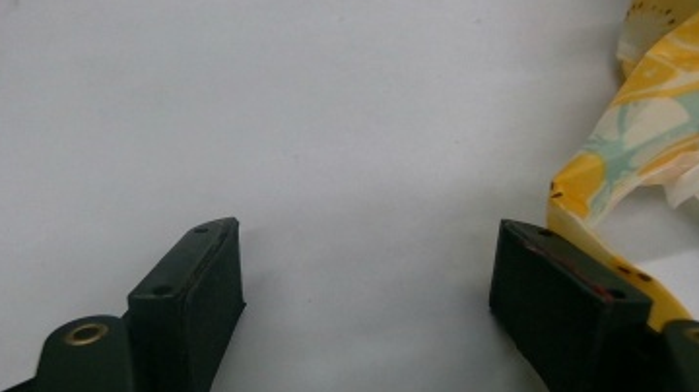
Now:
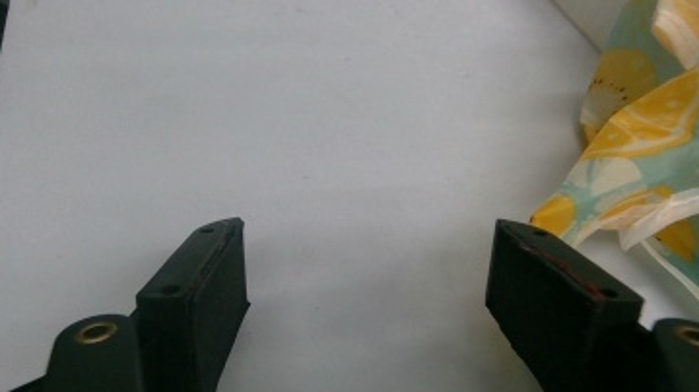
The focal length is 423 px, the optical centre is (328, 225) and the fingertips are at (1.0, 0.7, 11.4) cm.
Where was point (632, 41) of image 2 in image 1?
out of view
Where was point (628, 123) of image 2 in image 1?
[670, 54]
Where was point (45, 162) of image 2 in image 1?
[30, 167]
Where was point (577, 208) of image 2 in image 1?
[607, 166]
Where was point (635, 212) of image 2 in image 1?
[685, 161]
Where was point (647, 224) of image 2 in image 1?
out of view
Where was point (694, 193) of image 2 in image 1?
out of view
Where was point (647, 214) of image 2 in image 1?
out of view
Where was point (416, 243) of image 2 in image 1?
[420, 220]
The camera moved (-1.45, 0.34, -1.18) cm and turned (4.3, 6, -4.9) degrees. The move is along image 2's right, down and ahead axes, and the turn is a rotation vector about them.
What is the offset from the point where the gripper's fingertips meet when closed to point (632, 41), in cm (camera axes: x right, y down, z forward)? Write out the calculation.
Same point in image 1: out of view, so can't triangulate
Depth by eye: about 15.0 cm
Right of the camera = (x - centre x) * depth / focal length = (632 - 328) * 15.0 / 423 = 10.8 cm
Down from the camera = (y - centre y) * depth / focal length = (41 - 225) * 15.0 / 423 = -6.5 cm
Offset = (right, down, depth) - fingertips = (10.8, -6.5, 15.0) - (1.0, 0.7, 11.4) = (9.8, -7.2, 3.6) cm
Between the fingers? no
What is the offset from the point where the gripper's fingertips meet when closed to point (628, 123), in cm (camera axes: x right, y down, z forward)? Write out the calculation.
Same point in image 1: (670, 54)
Lens distortion: small
Corrected for the turn = (670, 54) rotated by (-4.3, -6, 4.9) degrees = (606, 126)
Shift in x = 606 - 628 = -22 px
Pixels from centre = 606 - 328 = 278 px
Depth = (focal length * move right - pixels from centre * move ahead) / shift = (423 * (-1.45) - 278 * (-1.18)) / (-22) = (-613.35 - (-328.04)) / (-22) = -285.31 / (-22) = 13.0 cm
Right of the camera = (x - centre x) * depth / focal length = (628 - 328) * 13.0 / 423 = 9.2 cm
Down from the camera = (y - centre y) * depth / focal length = (123 - 225) * 13.0 / 423 = -3.1 cm
Offset = (right, down, depth) - fingertips = (9.2, -3.1, 13.0) - (1.0, 0.7, 11.4) = (8.2, -3.8, 1.6) cm
Between the fingers? no
